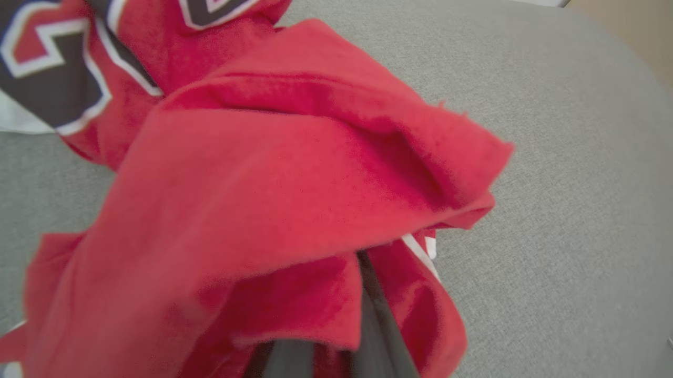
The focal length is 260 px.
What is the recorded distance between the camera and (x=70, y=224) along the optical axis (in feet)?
0.393

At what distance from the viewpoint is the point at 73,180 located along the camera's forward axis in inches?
4.95
